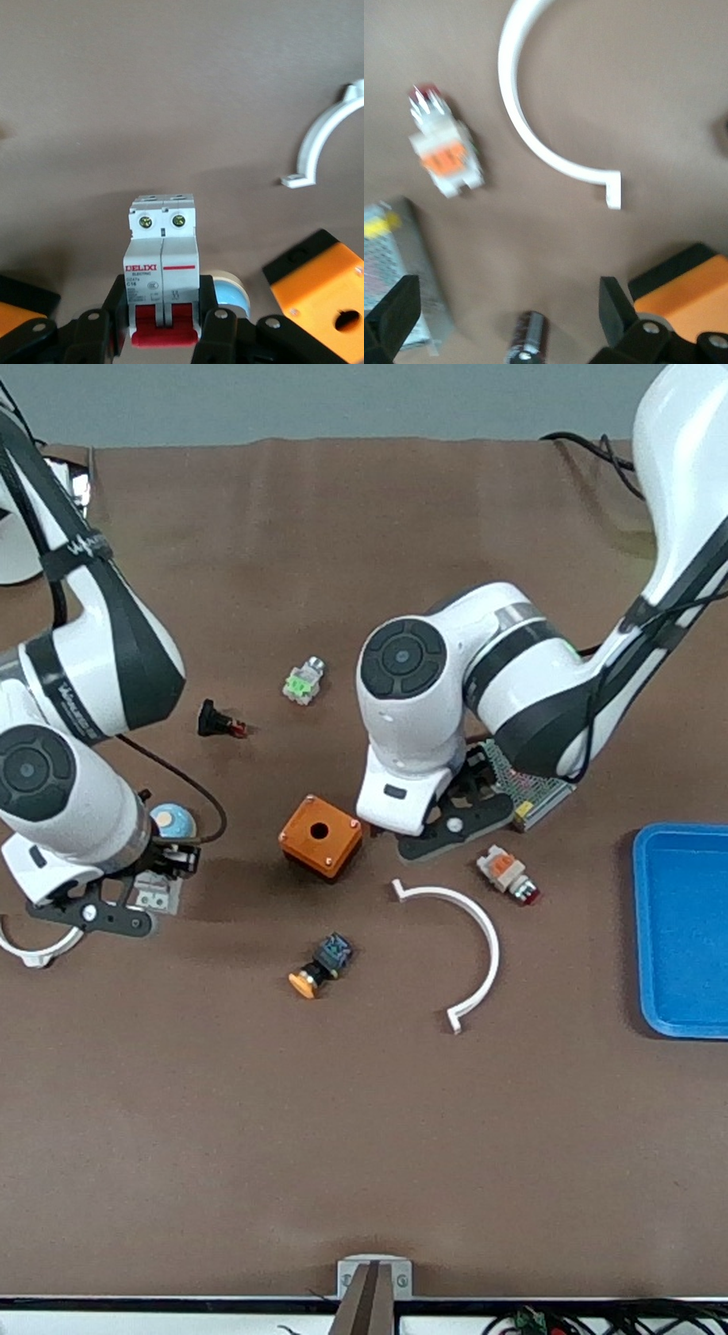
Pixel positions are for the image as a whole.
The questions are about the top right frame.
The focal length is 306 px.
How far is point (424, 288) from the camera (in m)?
0.249
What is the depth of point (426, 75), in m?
0.252
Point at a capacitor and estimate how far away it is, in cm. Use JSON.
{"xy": [530, 339], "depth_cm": 23.1}
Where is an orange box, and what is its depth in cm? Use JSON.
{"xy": [704, 302], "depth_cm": 19.1}
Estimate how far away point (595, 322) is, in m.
0.259
